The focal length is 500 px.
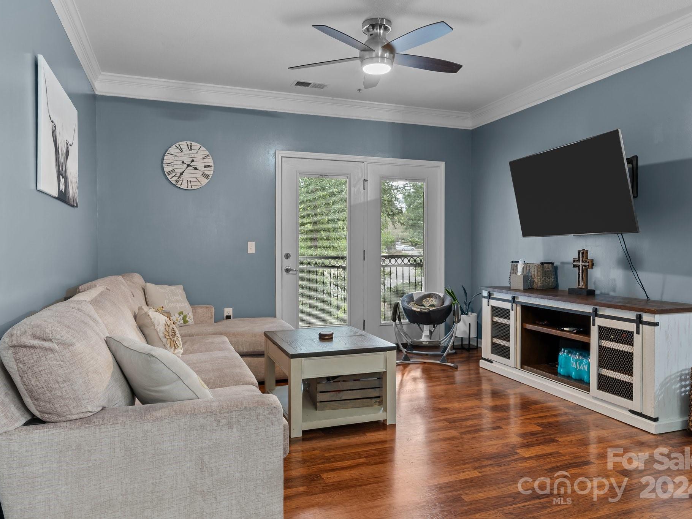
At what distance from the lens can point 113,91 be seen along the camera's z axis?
436cm

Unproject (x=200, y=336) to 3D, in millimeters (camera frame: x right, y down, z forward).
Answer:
(-1095, 582, 3780)

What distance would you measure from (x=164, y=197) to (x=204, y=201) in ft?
1.14

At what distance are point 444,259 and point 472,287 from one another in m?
0.47

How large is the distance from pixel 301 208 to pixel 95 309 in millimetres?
3034

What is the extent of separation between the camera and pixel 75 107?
3.29 m

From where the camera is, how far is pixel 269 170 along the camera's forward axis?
4875mm

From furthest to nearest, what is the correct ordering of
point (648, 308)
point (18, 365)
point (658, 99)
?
point (658, 99), point (648, 308), point (18, 365)

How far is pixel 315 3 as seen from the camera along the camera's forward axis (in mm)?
3044

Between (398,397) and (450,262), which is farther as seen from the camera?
(450,262)

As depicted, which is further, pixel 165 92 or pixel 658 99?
pixel 165 92

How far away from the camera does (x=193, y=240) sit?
183 inches

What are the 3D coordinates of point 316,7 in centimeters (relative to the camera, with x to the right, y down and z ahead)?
(-18, -155, 309)

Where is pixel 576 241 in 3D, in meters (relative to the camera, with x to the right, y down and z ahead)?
(1.93, -0.15, 4.22)

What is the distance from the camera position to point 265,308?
4.90m

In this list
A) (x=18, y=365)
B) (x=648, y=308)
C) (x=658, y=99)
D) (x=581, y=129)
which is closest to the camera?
(x=18, y=365)

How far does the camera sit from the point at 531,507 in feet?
6.87

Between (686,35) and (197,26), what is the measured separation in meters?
3.21

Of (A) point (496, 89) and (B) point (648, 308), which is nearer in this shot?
(B) point (648, 308)

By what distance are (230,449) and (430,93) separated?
4.09 metres

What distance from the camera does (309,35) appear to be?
11.5 feet

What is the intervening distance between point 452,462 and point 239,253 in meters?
2.94

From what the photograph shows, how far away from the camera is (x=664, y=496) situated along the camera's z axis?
7.24 feet
